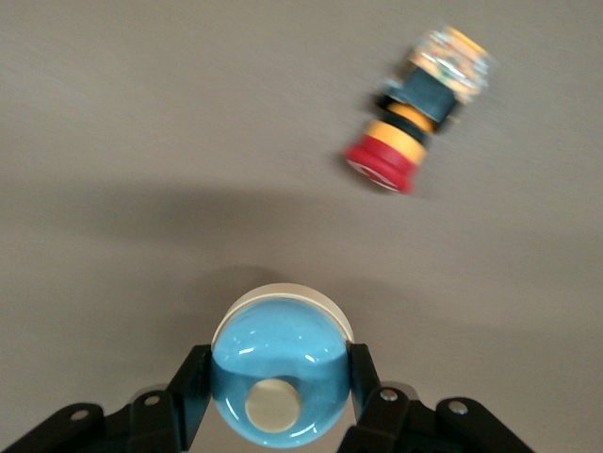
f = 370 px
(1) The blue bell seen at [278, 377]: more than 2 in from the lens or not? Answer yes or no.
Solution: yes
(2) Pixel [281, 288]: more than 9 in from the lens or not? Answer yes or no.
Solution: no
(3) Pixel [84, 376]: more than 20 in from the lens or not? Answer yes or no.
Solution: no
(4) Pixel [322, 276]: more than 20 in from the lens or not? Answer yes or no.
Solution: no
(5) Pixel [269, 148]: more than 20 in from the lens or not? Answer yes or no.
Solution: no
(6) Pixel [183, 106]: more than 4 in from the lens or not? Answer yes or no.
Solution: yes
